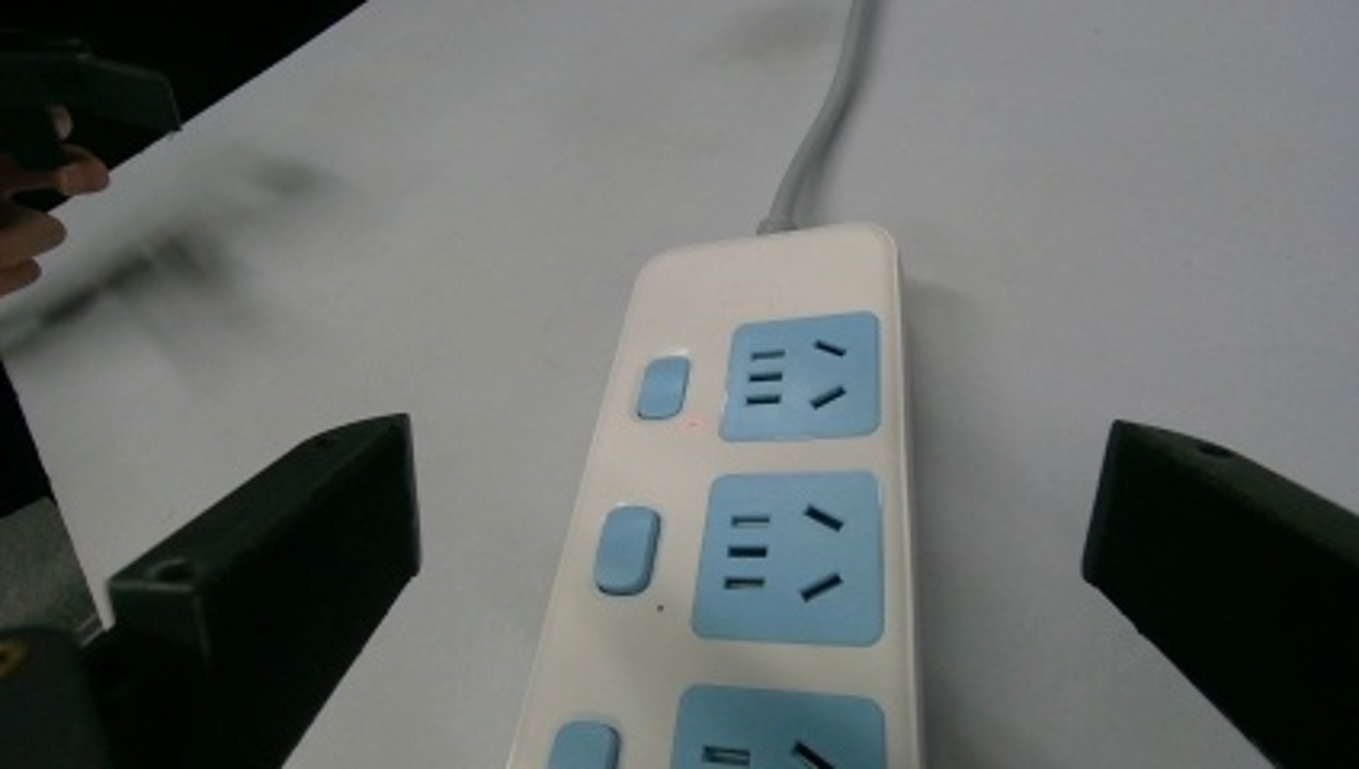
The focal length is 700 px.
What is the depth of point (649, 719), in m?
0.119
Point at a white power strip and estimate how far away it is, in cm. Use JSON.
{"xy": [729, 642], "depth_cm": 12.3}
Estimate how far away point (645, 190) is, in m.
0.268
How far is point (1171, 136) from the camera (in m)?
0.197
